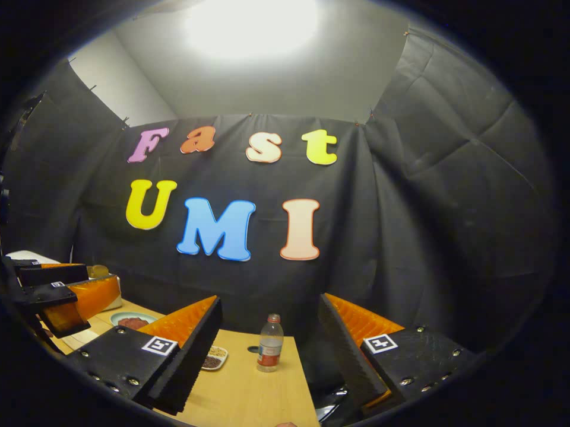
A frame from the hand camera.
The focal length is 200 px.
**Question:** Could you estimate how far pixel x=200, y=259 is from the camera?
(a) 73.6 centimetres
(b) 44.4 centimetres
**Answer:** a

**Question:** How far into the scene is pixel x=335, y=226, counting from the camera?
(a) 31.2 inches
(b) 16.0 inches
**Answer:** a

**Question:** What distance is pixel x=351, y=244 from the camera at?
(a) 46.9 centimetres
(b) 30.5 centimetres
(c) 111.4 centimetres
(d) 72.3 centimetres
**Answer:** d

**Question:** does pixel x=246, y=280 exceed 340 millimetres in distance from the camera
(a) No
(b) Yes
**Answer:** b

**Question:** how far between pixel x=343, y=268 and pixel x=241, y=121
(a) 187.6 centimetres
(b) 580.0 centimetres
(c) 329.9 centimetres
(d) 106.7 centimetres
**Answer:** d

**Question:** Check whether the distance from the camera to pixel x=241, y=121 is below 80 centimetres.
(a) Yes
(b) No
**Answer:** b

